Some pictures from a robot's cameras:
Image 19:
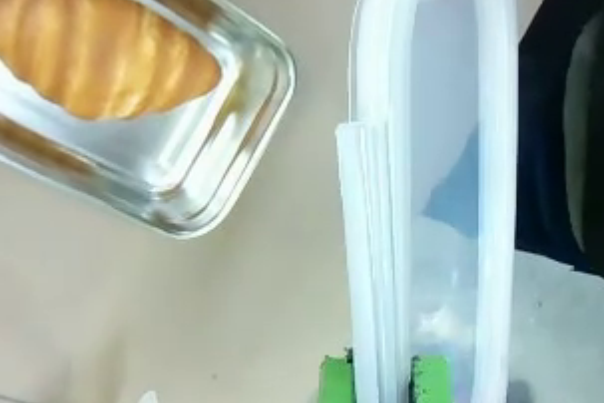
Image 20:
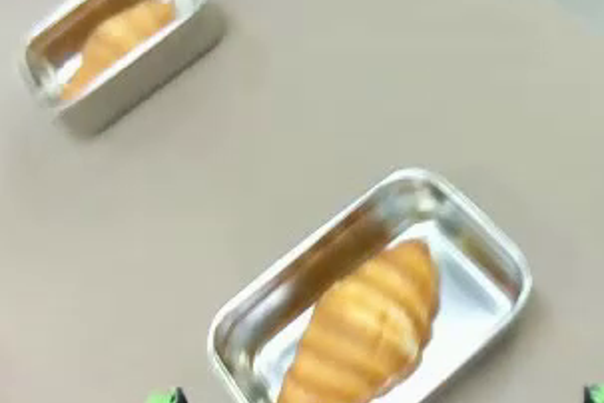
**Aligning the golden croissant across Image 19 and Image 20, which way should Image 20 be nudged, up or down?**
Up

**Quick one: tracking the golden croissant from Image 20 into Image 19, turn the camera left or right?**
Left

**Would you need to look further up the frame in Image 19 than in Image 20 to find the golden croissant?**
Yes

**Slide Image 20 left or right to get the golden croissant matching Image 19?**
Left

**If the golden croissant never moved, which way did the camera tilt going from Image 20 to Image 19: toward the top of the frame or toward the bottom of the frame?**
Toward the bottom of the frame

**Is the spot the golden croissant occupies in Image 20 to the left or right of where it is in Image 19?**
Right

